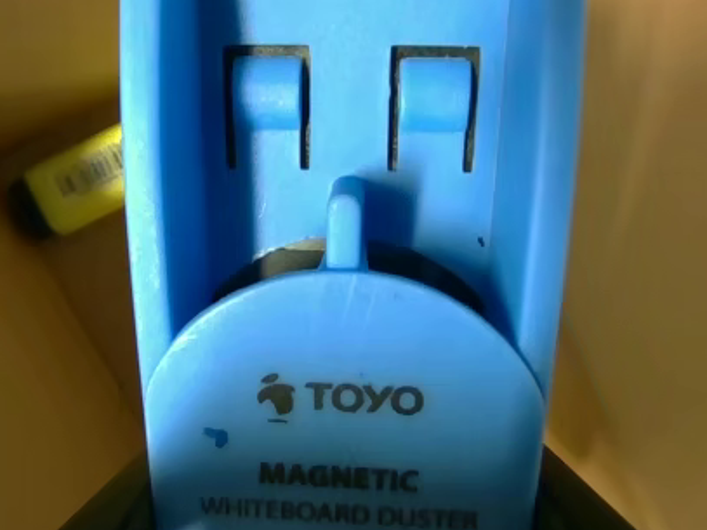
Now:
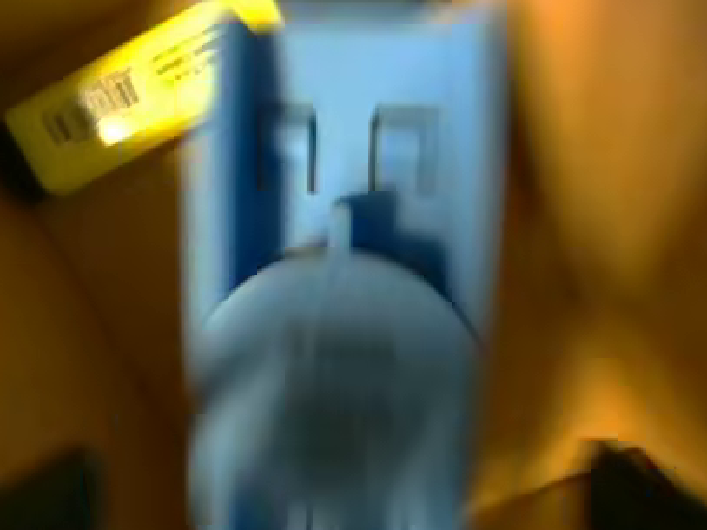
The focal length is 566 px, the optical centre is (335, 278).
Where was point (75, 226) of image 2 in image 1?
[75, 261]
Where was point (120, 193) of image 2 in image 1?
[113, 234]
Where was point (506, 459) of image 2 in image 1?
hidden
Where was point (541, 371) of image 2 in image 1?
hidden
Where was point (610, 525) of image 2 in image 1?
on the gripper
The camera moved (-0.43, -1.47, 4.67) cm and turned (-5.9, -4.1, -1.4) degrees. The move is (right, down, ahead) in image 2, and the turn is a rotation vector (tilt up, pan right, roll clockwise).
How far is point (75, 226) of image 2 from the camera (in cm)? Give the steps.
In image 1: (75, 261)
Lens distortion: small
Without the rotation = (75, 261) rotated by (5.9, 4.1, 1.4) degrees = (122, 198)
Shift in x = 122 - 75 = 47 px
Pixels from centre = 122 - 335 = -213 px
Depth = (focal length * move right - pixels from centre * move ahead) / shift = (566 * (-0.43) - (-213) * 4.67) / 47 = (-243.38 - (-994.71)) / 47 = 751.33 / 47 = 16.0 cm
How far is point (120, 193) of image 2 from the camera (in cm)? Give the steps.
In image 1: (113, 234)
Lens distortion: small
Without the rotation = (113, 234) rotated by (5.9, 4.1, 1.4) degrees = (158, 172)
Shift in x = 158 - 120 = 38 px
Pixels from centre = 158 - 335 = -177 px
Depth = (focal length * move right - pixels from centre * move ahead) / shift = (566 * (-0.43) - (-177) * 4.67) / 38 = (-243.38 - (-826.59)) / 38 = 583.21 / 38 = 15.3 cm
